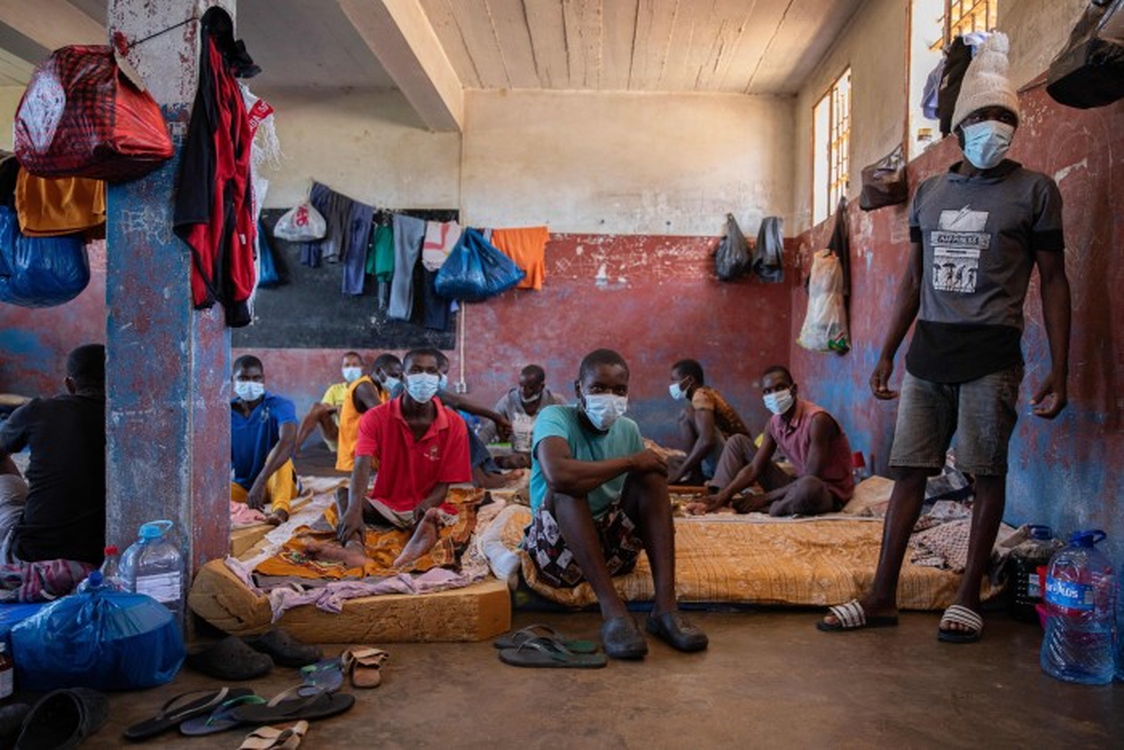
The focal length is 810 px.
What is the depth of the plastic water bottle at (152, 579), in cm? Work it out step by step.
Edges: (144, 523), (182, 626)
Physical size: about 39.6 cm
Size in the image = sqrt((182 - 144)^2 + (626 - 523)^2) = 110 px
Distance = focal length * physical size / size in the image = 810 * 39.6 / 110 = 291.6 cm
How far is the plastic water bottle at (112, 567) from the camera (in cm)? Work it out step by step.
Edges: (109, 544), (116, 590)
Physical size: about 16.8 cm
Size in the image = sqrt((116 - 109)^2 + (590 - 544)^2) = 47 px
Distance = focal length * physical size / size in the image = 810 * 16.8 / 47 = 289.5 cm
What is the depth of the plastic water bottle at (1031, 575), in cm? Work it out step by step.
Edges: (1044, 525), (1015, 613)
Physical size: about 36.8 cm
Size in the image = sqrt((1044 - 1015)^2 + (613 - 525)^2) = 93 px
Distance = focal length * physical size / size in the image = 810 * 36.8 / 93 = 320.5 cm
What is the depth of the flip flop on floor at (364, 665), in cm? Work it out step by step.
Edges: (340, 657), (388, 657)
Physical size: about 15.8 cm
Size in the image = 388 - 340 = 48 px
Distance = focal length * physical size / size in the image = 810 * 15.8 / 48 = 266.6 cm
